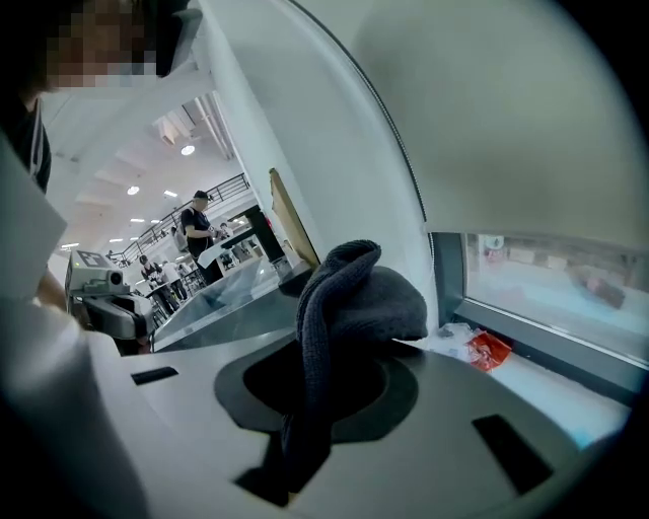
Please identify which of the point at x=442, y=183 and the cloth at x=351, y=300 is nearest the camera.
cloth at x=351, y=300
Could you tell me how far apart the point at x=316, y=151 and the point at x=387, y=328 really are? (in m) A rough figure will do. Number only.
0.26
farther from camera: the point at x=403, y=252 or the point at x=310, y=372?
point at x=403, y=252
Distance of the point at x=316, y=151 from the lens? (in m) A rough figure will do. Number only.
0.22
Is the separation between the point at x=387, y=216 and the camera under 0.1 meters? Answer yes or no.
no
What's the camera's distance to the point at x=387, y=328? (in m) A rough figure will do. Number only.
0.07
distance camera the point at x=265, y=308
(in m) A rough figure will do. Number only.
0.22
